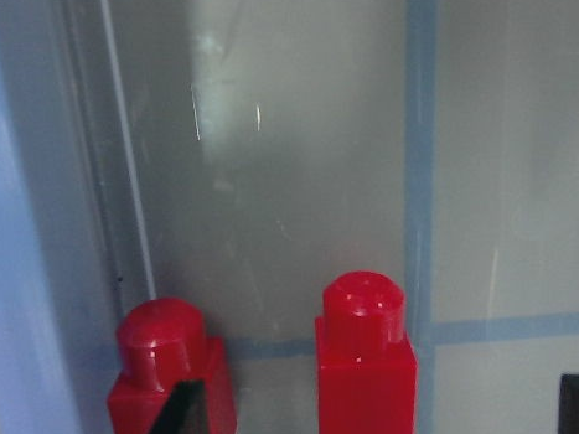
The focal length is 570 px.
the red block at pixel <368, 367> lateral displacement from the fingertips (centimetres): 0.2 to the left
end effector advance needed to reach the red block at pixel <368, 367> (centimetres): 1.6
